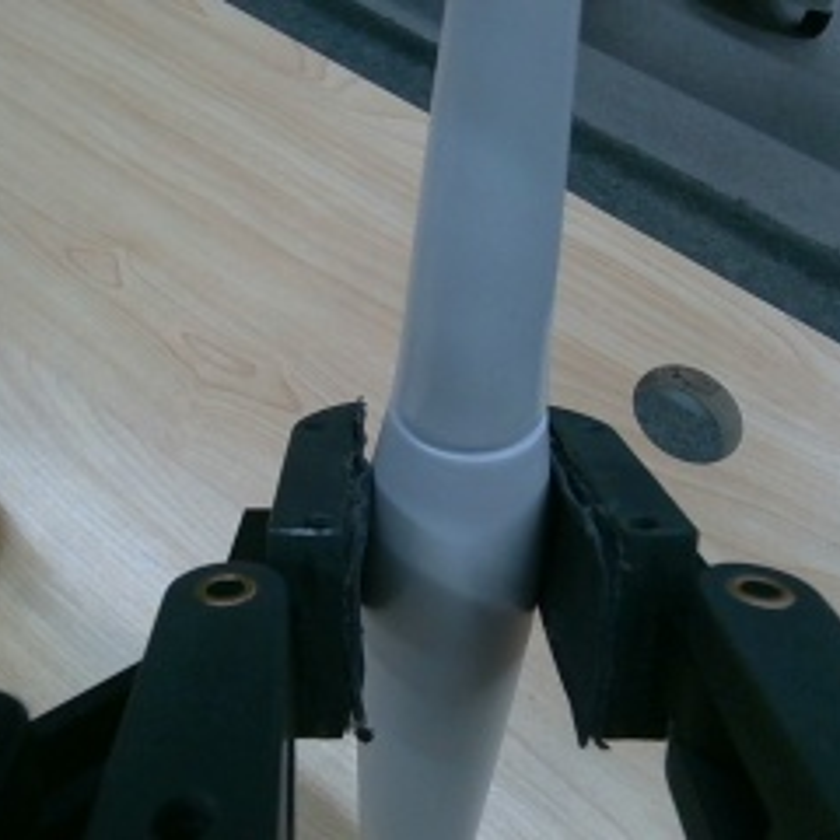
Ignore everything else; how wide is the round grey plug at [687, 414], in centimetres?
I'd put it at 5 cm.
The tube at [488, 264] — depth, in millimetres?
I'd say 75 mm.
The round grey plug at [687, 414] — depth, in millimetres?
Approximately 337 mm.
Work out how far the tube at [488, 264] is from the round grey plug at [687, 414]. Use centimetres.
That's roughly 29 cm.
